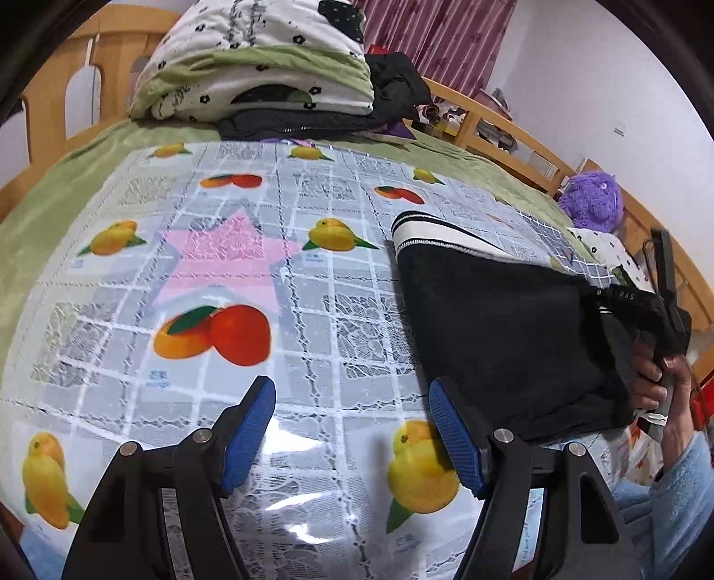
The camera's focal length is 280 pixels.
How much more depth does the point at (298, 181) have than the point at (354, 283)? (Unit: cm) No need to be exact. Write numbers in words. ten centimetres
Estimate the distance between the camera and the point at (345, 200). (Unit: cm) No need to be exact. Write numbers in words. thirty-four centimetres
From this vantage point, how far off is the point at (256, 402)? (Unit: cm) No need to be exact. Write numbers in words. ten centimetres
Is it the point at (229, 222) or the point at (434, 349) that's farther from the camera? the point at (229, 222)
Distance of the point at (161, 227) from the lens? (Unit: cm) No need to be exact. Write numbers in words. twenty-two centimetres
